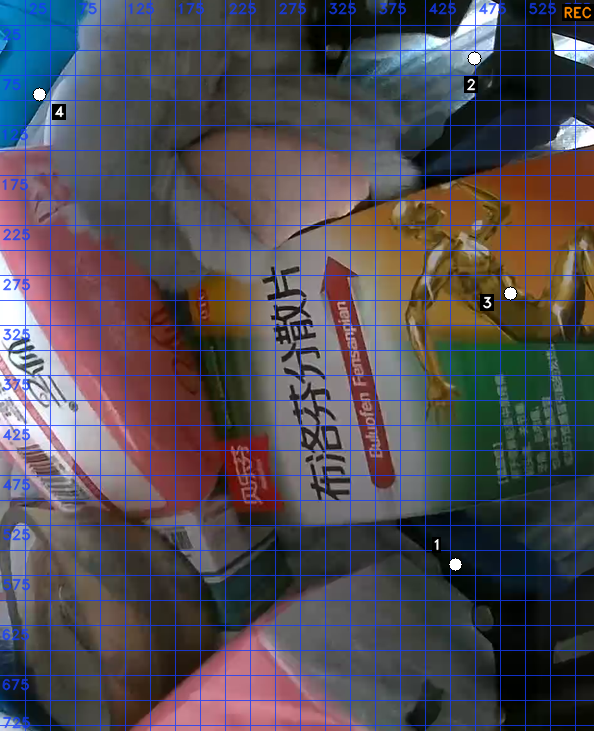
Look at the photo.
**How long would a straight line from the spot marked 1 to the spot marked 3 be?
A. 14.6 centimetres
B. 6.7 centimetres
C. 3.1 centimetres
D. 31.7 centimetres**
B

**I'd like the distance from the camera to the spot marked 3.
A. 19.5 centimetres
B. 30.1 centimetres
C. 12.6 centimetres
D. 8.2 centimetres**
D

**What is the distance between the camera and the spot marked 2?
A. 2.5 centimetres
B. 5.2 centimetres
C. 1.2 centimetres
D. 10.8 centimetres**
D

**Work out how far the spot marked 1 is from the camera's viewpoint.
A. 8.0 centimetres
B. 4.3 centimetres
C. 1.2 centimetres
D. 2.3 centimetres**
A

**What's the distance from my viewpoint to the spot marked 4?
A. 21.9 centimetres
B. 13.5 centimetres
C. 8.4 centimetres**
A

